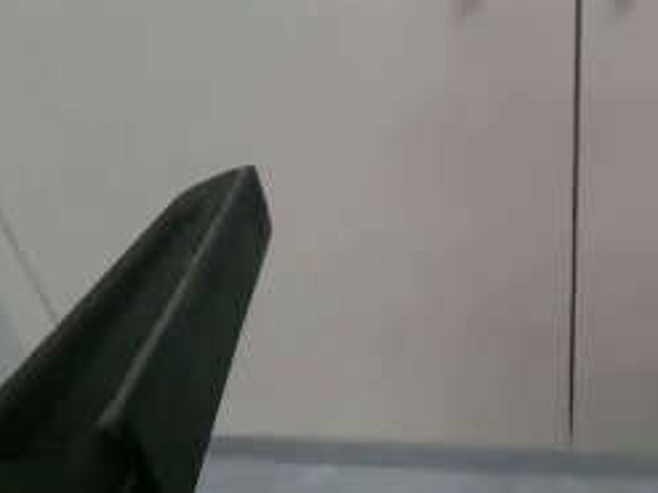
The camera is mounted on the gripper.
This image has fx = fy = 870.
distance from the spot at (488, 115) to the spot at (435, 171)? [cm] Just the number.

5.7

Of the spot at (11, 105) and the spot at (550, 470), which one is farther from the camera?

spot at (550, 470)

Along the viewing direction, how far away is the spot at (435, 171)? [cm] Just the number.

55.6

